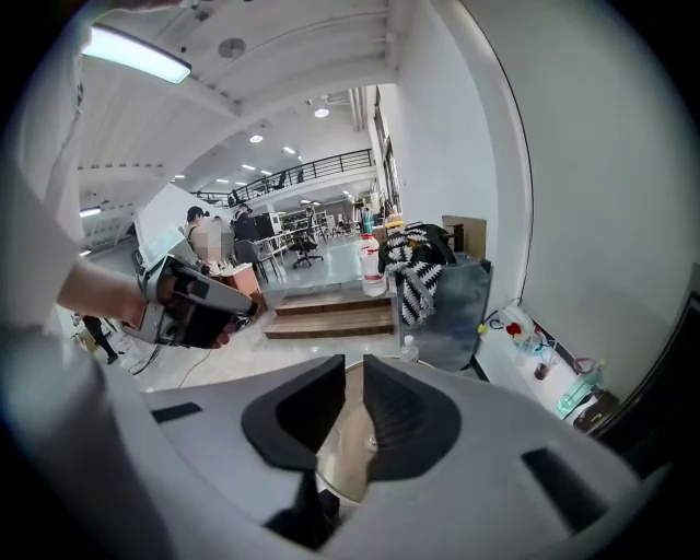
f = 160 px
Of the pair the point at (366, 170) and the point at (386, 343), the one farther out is the point at (366, 170).
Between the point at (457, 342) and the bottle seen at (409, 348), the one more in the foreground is the bottle seen at (409, 348).
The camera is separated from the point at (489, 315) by 80cm.
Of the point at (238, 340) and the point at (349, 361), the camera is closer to the point at (349, 361).
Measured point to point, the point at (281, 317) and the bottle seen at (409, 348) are 183cm apart.
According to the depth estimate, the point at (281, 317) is 198cm from the camera.
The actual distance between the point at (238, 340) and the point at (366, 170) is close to 677cm.
